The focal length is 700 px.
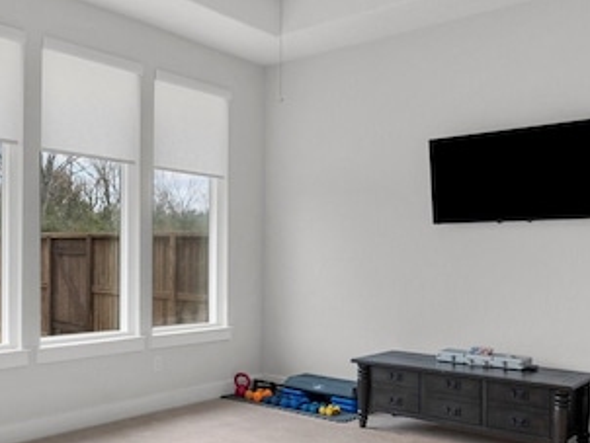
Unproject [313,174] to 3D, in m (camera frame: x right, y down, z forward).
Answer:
(0.14, -0.41, 6.29)

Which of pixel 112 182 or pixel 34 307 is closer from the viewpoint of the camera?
pixel 34 307

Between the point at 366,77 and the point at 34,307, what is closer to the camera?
the point at 34,307

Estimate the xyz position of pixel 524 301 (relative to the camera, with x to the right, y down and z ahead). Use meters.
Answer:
(1.59, 0.58, 5.27)

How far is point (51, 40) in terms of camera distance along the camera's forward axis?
4612 millimetres

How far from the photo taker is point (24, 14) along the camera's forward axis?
4.45m

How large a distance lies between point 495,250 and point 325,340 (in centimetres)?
161

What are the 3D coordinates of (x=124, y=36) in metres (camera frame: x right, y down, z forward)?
(-1.30, -1.40, 5.21)

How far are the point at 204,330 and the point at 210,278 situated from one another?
537 mm

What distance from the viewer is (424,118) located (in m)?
5.75

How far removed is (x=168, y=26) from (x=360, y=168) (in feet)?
6.43

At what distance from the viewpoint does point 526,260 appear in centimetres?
528

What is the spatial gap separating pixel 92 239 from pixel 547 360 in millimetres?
3345

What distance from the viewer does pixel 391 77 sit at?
19.4 ft

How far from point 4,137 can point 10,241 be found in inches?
26.8

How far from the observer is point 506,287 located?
535 cm

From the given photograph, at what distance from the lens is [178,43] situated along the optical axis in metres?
5.72

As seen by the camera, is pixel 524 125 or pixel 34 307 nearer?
pixel 34 307

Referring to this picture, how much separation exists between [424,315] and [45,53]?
136 inches

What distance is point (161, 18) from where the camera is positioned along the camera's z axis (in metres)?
5.29

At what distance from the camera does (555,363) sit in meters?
5.12
